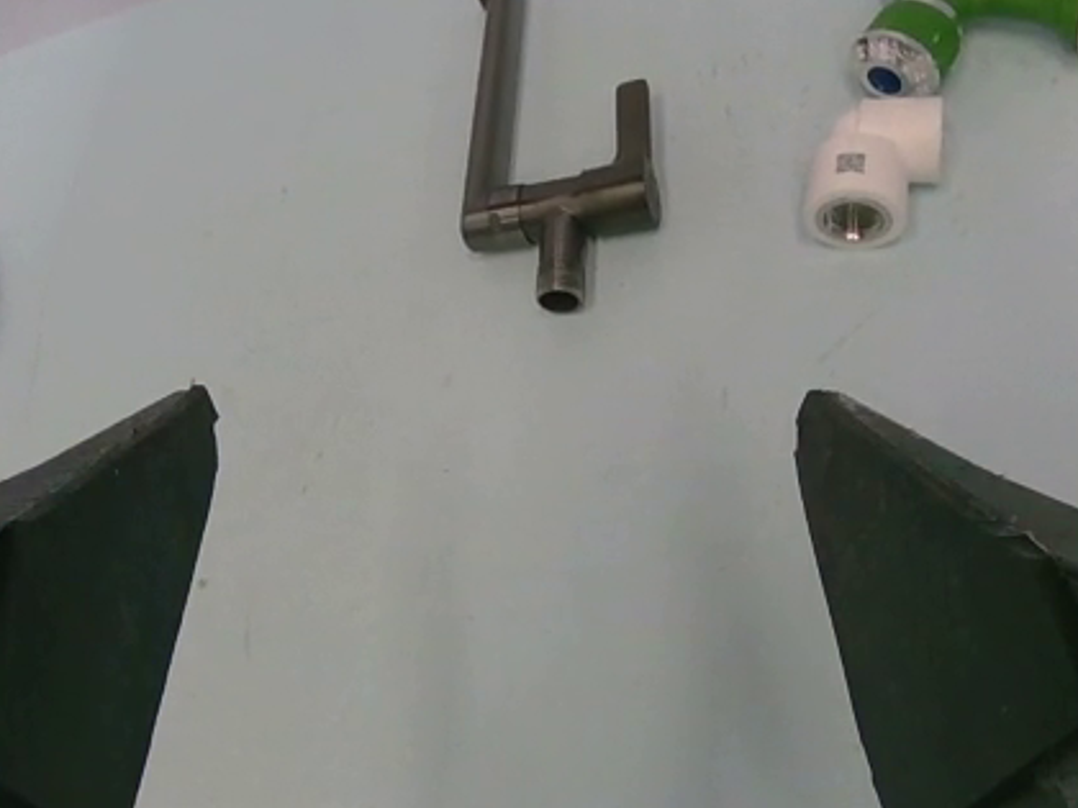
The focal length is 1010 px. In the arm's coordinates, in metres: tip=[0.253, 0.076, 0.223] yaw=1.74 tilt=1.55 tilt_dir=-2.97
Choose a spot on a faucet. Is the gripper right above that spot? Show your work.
Faucet: pixel (555, 216)
Spot straight below the gripper: (770, 752)
Gap right in the picture ≈ -0.053 m
Gap up in the picture ≈ 0.214 m
Picture right, in the arm's axes = (cos(yaw), sin(yaw)) = (cos(1.74), sin(1.74)) = (-0.168, 0.986)
Picture up, in the arm's axes = (-sin(yaw), cos(yaw)) = (-0.986, -0.168)
Move = gap right * picture right + gap up * picture up = -0.053 * (-0.168, 0.986) + 0.214 * (-0.986, -0.168) = (-0.202, -0.088) m
Goal = tip + move = (0.253, 0.076) + (-0.202, -0.088) = (0.051, -0.012) m
Length of the move = sqrt((-0.202)^2 + (-0.088)^2) = 0.220 m
Lined up (within 0.02 m)? 0.220 >= 0.02, so no
